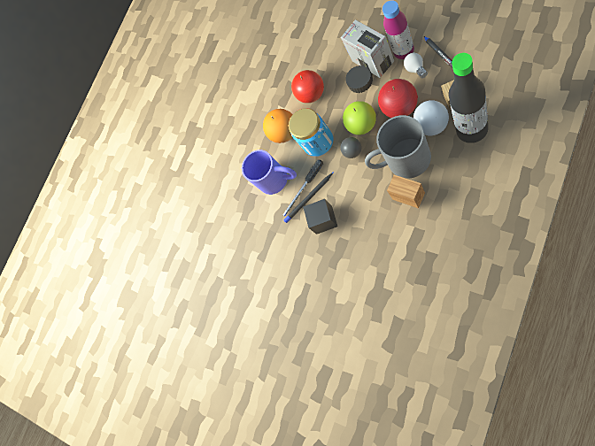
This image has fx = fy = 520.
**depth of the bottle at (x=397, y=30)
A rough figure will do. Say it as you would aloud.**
one hundred centimetres

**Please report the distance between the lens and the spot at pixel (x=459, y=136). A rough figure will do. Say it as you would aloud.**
ninety-nine centimetres

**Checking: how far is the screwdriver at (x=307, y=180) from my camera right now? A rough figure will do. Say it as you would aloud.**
one hundred eight centimetres

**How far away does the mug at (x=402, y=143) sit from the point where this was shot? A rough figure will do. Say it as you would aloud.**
one hundred three centimetres

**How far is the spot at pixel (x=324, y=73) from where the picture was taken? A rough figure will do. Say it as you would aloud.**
one hundred fifteen centimetres

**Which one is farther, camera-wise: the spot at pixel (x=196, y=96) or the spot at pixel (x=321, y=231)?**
the spot at pixel (x=196, y=96)

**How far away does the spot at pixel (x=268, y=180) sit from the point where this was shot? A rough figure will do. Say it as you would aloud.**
one hundred five centimetres

